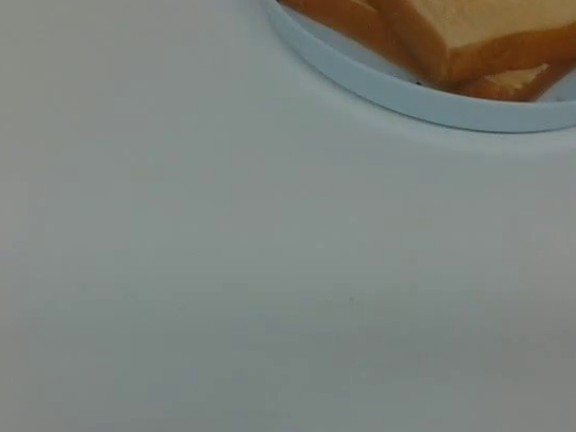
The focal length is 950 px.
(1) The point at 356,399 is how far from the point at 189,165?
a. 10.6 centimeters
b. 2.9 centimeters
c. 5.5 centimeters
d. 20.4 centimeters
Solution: a
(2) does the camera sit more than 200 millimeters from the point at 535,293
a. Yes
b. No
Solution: a
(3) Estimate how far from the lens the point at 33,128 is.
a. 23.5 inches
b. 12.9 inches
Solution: b
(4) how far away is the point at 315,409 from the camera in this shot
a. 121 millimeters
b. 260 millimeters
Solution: b
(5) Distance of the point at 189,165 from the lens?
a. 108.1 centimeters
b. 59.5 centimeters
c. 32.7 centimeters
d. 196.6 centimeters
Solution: c
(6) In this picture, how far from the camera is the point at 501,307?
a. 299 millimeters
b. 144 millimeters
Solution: a
